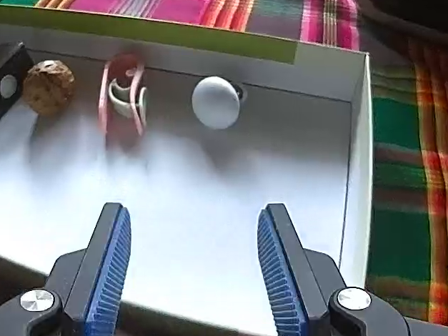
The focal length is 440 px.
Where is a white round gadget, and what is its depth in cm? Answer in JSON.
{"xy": [218, 99], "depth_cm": 21.1}
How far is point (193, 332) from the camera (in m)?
0.13
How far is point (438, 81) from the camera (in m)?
0.25
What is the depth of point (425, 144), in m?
0.21
